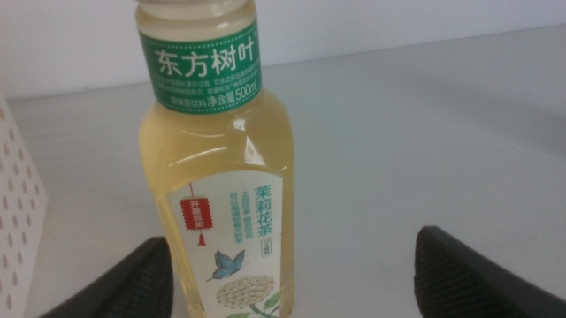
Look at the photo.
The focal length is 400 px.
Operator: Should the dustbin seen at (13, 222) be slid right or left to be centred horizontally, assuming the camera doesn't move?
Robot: Right
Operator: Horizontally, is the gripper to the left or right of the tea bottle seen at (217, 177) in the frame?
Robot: Right
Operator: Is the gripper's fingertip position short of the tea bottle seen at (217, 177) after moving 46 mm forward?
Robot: No
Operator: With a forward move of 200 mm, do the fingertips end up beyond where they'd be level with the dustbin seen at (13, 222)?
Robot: Yes
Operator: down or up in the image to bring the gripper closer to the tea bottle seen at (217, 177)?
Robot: Up
